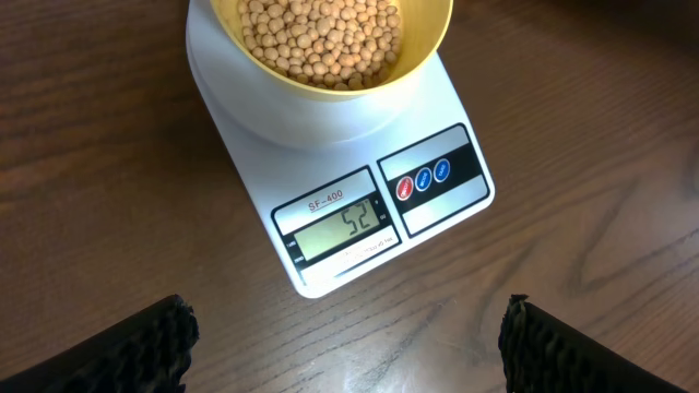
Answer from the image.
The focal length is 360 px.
(1) So how far away from us is the spot at column 546, row 61 in this picture?
Solution: 28.6 centimetres
(2) The spot at column 11, row 341 or the spot at column 558, row 272, which one's closer?
Solution: The spot at column 11, row 341
(3) Camera distance of the spot at column 293, row 262?
Solution: 21.6 centimetres
(4) Compare the depth of the spot at column 629, row 221 and the spot at column 238, row 319; which is closer to the camera?
Solution: The spot at column 238, row 319
